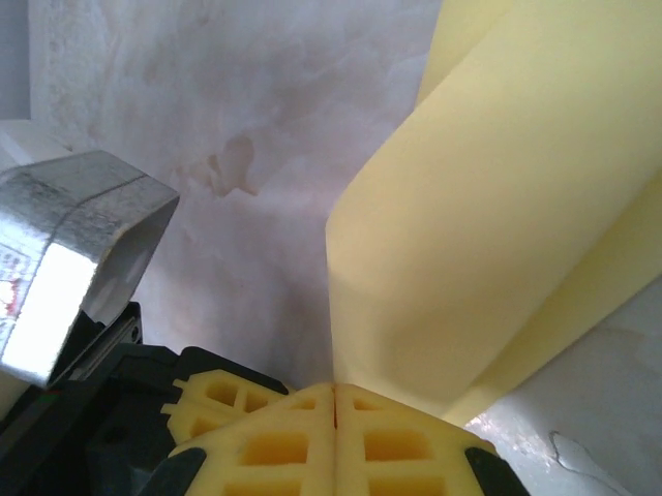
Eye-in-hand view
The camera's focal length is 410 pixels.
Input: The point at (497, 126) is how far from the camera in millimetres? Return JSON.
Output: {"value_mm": 94}
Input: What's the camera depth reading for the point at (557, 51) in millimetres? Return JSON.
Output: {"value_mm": 84}
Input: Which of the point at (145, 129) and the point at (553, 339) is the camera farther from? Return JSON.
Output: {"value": "point at (145, 129)"}
